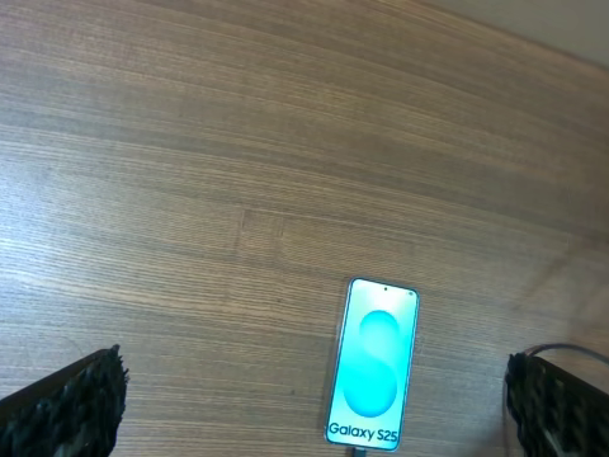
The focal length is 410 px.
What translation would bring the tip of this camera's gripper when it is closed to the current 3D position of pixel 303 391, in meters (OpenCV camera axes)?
(-0.004, 0.110, 0.266)

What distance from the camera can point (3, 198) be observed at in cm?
34.1

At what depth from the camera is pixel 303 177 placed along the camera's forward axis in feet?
1.309

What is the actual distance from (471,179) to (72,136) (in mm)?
390

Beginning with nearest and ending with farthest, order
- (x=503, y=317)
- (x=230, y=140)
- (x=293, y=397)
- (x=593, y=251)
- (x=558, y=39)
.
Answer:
(x=293, y=397) → (x=230, y=140) → (x=503, y=317) → (x=593, y=251) → (x=558, y=39)

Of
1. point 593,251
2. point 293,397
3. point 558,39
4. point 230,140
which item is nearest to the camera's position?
point 293,397

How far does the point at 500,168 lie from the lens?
451mm

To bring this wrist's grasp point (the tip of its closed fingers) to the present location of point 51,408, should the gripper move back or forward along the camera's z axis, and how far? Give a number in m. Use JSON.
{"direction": "back", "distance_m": 0.022}

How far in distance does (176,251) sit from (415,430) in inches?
10.72

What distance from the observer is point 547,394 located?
0.267ft

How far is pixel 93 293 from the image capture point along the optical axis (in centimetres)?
34.2

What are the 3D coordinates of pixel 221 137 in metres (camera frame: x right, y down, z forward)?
(-0.077, -0.085, 0.389)

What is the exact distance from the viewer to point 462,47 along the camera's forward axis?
47.0cm

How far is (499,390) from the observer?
0.401m

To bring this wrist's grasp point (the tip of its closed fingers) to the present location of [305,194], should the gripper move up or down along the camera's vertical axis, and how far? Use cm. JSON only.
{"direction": "up", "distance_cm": 6.6}

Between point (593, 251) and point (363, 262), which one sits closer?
point (363, 262)

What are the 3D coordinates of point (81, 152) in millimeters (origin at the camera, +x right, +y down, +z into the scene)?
(-191, -65, 361)

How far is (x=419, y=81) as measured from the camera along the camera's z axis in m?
0.449

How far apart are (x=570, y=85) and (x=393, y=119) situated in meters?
0.255

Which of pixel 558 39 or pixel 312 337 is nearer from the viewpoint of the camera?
pixel 312 337

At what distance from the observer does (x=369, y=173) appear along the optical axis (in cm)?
41.5

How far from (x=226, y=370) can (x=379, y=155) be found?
0.252 m

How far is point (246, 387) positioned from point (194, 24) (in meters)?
0.343

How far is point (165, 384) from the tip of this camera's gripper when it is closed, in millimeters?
287

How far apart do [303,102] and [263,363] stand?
25.3 centimetres

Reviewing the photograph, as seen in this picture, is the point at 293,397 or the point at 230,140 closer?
the point at 293,397

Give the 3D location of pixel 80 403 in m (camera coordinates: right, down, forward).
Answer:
(-0.043, 0.034, 0.081)
